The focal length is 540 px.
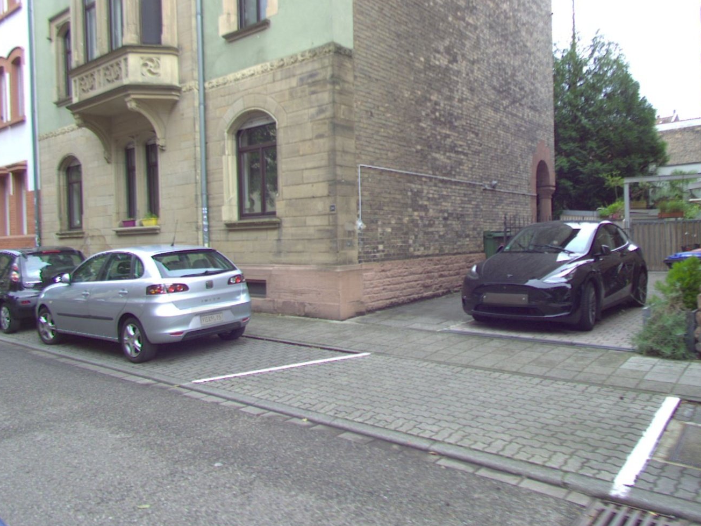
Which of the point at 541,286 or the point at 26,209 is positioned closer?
the point at 541,286

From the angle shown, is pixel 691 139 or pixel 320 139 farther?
pixel 691 139

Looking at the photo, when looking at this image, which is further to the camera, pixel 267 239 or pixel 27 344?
pixel 267 239

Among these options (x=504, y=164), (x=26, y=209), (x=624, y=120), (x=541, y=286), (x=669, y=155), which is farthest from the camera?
(x=669, y=155)

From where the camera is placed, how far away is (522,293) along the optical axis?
7252 millimetres

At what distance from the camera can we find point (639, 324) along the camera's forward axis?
24.8 feet

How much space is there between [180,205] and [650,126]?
21884mm

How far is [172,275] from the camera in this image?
6.99 meters

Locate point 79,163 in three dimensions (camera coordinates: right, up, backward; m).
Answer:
(-7.54, 2.74, -15.71)

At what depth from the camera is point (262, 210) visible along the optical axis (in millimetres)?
10743

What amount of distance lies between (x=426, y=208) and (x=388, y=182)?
1.40 meters

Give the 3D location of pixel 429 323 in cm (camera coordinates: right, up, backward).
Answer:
(125, -91, -834)

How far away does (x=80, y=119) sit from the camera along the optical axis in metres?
13.1

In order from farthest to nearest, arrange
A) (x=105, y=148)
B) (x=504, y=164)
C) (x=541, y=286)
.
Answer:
(x=504, y=164), (x=105, y=148), (x=541, y=286)

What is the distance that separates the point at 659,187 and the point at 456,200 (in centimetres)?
1691

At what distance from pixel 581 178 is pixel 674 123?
3475 cm

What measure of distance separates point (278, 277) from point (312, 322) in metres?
1.48

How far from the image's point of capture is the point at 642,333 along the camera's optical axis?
6255mm

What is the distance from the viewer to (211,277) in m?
7.35

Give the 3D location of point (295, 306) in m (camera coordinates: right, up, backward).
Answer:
(-0.94, -0.75, -9.72)

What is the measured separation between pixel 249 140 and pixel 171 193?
212cm

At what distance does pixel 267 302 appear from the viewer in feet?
33.5

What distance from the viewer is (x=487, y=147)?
1437 centimetres
